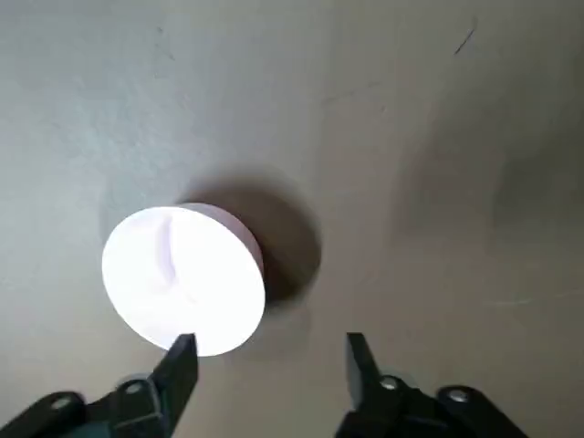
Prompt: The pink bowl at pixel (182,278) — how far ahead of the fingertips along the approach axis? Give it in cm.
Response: Around 14 centimetres forward.

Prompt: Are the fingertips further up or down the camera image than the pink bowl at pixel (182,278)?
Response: In the camera image, the fingertips appear further down.

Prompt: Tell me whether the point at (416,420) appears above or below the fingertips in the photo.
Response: In the photo, the point at (416,420) is below the fingertips.

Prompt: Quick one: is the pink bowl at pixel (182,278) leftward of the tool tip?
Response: yes

